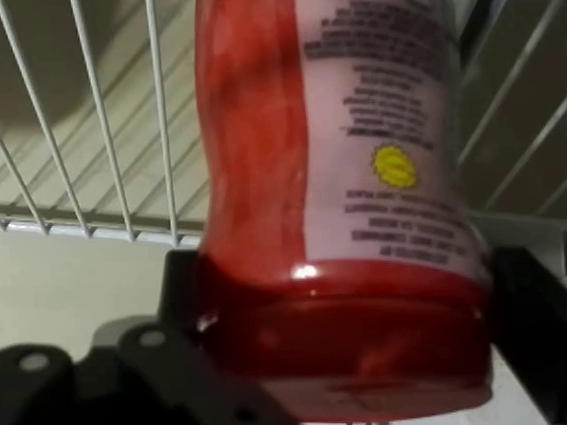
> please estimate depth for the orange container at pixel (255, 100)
roughly 16.1 centimetres
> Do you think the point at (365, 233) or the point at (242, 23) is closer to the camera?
the point at (365, 233)
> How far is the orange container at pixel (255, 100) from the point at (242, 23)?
roughly 2.1 centimetres
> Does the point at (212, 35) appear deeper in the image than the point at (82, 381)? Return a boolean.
true
